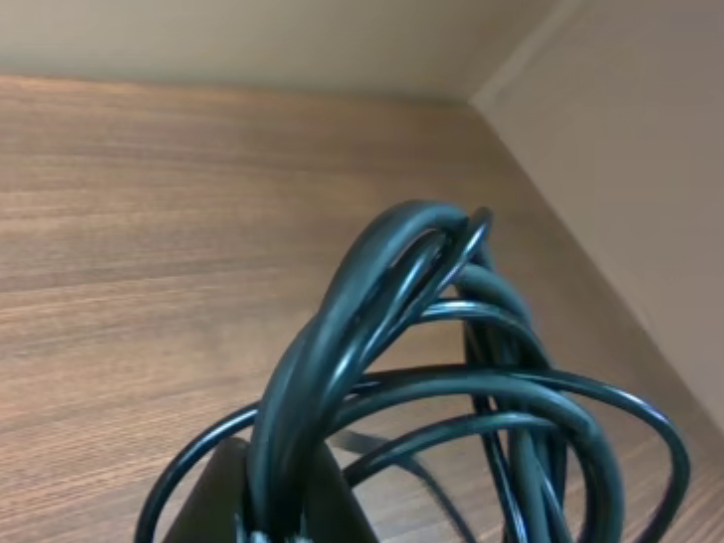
Query: farther from camera: point (x=116, y=62) than point (x=547, y=408)? Yes or no?
Result: yes
Query: For this photo, is point (x=277, y=488) or point (x=267, y=341) closer to the camera?
Result: point (x=277, y=488)
Query: Seen from the camera, which is farther off, point (x=178, y=418) or point (x=462, y=181)?
Result: point (x=462, y=181)
Query: Depth estimate for point (x=549, y=86), please.
Result: 0.92 m
Query: What is the Euclidean distance between point (x=547, y=408) and point (x=549, y=86)?
Result: 0.86 m
Query: Could you tell me how far apart point (x=277, y=488) and point (x=116, y=62) really are?
Result: 0.62 m
Query: Please compute the straight-line distance between point (x=267, y=341) and point (x=178, y=418).
Result: 0.11 m
